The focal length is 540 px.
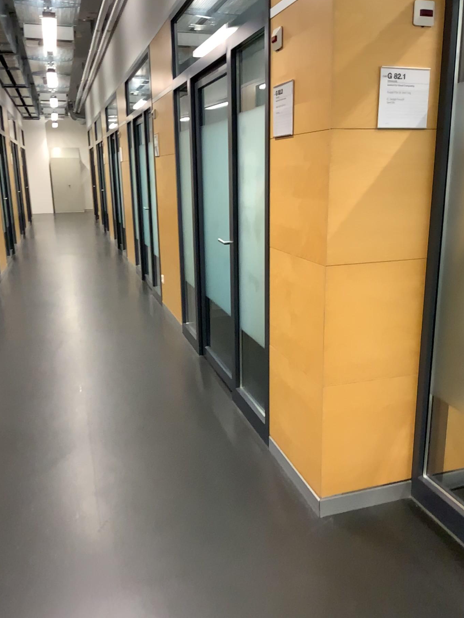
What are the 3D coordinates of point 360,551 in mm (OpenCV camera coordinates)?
(498, 939, 2123)

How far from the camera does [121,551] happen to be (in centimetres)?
213

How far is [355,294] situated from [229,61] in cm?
172

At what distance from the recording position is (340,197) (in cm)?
203

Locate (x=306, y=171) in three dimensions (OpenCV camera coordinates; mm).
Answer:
(282, -521, 2050)

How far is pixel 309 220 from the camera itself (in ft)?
6.89

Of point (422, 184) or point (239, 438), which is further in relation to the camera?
point (239, 438)

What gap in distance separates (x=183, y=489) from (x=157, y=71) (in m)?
3.57

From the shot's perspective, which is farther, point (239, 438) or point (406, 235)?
point (239, 438)

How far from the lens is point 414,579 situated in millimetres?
1977

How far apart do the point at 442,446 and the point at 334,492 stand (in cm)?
54

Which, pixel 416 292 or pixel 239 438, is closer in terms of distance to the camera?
pixel 416 292

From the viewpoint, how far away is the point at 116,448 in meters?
2.91

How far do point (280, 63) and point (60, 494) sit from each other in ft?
7.02

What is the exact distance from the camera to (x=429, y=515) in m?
2.28

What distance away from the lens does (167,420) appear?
3233mm

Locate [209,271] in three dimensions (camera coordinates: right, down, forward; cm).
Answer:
(-17, -28, 401)

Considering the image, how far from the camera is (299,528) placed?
7.42 feet

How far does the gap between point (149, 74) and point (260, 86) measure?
7.90 feet

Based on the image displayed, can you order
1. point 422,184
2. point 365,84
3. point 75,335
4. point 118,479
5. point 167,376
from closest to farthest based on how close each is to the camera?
point 365,84
point 422,184
point 118,479
point 167,376
point 75,335

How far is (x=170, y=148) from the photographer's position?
4.68 meters

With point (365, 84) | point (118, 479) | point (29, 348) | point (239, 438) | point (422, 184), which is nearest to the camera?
point (365, 84)

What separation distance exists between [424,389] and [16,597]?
1.75 m
